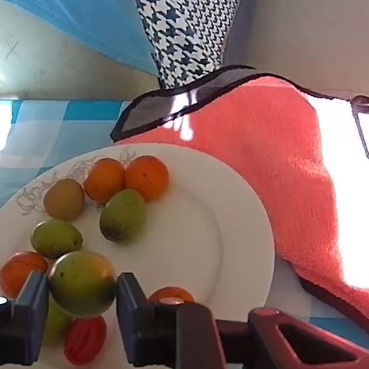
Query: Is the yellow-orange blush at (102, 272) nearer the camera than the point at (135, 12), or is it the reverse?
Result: yellow-orange blush at (102, 272)
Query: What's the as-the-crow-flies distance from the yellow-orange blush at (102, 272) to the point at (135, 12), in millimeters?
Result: 293
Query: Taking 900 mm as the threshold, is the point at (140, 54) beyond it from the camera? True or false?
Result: false
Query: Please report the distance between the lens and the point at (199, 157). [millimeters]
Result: 300
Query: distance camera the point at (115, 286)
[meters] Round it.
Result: 0.14
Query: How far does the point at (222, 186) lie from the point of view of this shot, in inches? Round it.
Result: 11
